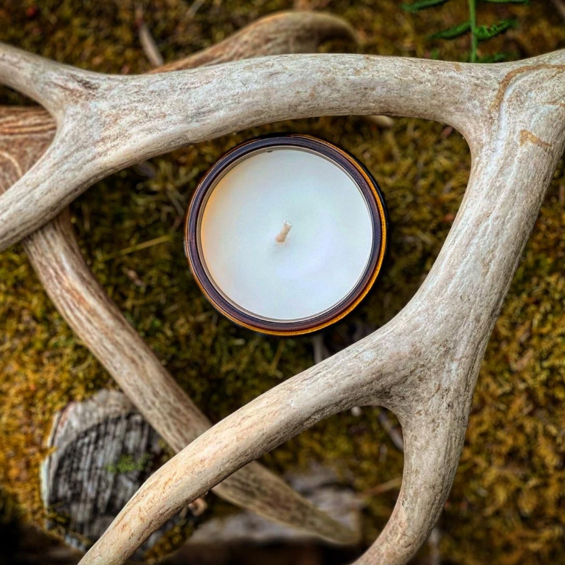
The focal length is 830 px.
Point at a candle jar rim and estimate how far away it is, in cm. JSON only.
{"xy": [360, 184], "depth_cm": 29.7}
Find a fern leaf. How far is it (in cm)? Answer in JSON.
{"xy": [452, 31], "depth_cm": 33.0}
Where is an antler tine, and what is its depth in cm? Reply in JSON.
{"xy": [270, 39], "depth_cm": 33.6}
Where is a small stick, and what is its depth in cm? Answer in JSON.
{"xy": [147, 40], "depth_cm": 37.7}
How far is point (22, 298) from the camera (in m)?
0.351
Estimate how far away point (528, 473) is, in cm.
37.1
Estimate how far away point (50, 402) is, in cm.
34.2
